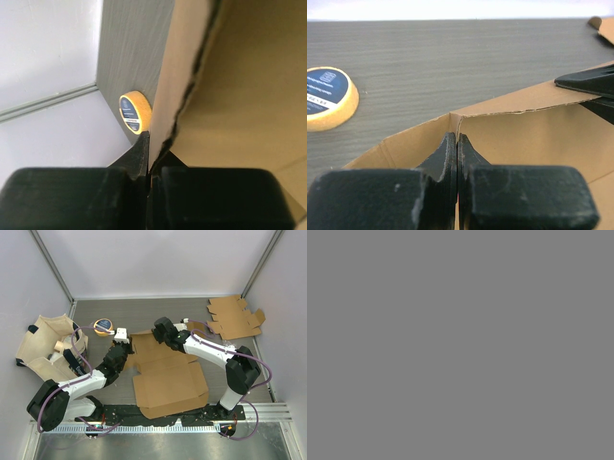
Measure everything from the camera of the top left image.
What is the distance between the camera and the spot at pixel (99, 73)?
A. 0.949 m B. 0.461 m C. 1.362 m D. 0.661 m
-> D.
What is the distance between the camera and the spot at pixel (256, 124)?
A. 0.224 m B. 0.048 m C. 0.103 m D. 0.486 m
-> A.
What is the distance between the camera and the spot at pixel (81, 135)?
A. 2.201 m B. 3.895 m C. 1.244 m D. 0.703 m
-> D.
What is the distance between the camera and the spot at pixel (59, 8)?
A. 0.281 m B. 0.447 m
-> B.
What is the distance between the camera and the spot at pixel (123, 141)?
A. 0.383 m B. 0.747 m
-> B.
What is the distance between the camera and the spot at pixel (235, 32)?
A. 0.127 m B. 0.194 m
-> B.
